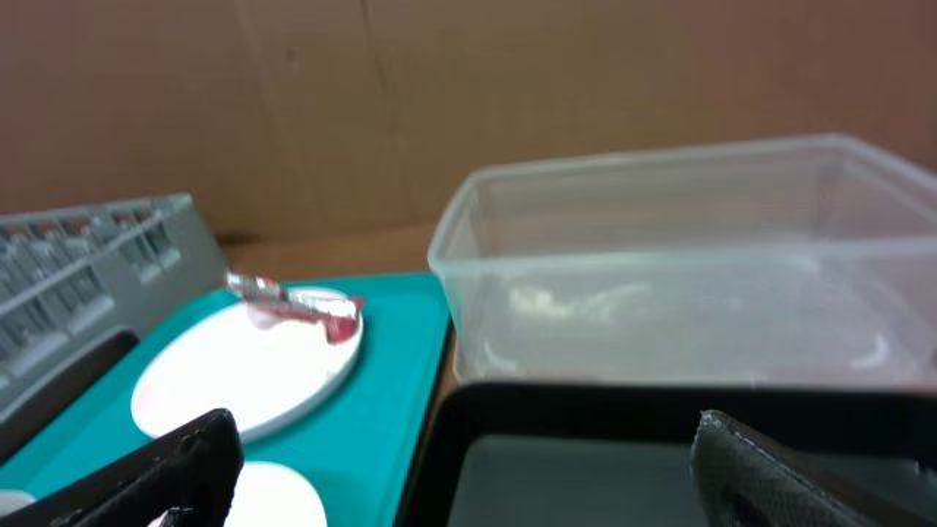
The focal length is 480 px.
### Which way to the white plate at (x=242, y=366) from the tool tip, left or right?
Left

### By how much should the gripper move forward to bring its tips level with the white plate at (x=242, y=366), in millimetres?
Approximately 264 millimetres

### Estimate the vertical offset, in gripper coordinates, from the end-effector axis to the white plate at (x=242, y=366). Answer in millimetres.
Down: 183 millimetres

